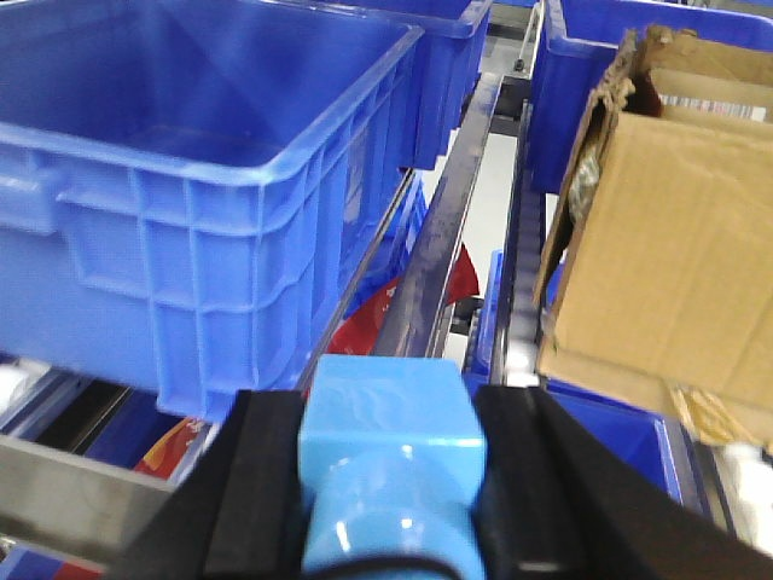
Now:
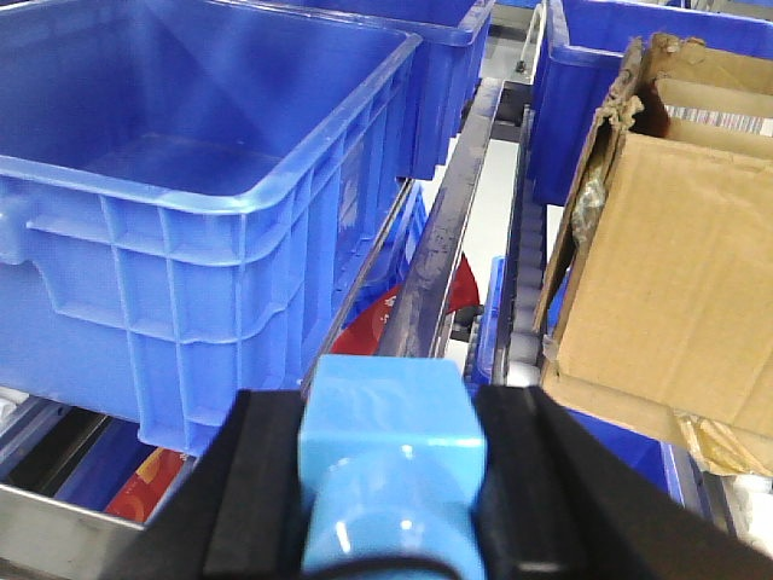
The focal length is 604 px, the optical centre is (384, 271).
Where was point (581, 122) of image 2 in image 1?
[578, 113]
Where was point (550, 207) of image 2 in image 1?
[548, 196]
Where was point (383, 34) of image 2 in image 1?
[386, 26]
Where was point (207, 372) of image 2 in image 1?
[224, 340]
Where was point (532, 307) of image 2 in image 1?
[530, 289]
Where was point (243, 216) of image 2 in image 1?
[261, 187]
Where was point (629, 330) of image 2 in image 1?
[623, 303]
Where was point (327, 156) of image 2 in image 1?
[337, 137]
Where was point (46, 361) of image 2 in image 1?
[70, 332]
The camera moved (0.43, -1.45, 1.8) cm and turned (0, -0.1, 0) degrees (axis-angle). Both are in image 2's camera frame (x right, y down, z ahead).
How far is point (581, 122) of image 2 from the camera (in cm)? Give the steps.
Same point in image 1: (578, 113)
Lens distortion: small
With the camera's turn undone = (578, 113) rotated by (0, 0.1, 0) degrees = (579, 113)
Parallax in y = 113 - 122 = -9 px, too small to triangulate
Depth ≈ 62.7 cm
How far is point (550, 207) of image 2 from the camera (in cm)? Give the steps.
Same point in image 1: (548, 196)
Lens distortion: small
With the camera's turn undone = (548, 196) rotated by (0, 0.1, 0) degrees = (549, 196)
Parallax in y = 196 - 207 = -11 px
Pixels from centre = 196 - 271 = -75 px
Depth = (focal length · move down - pixels from centre · move ahead) / parallax = (604 · (-1.45) - (-75) · 1.8) / (-11) = (-875.8 - (-135)) / (-11) = -740.8 / (-11) = 67.3 cm
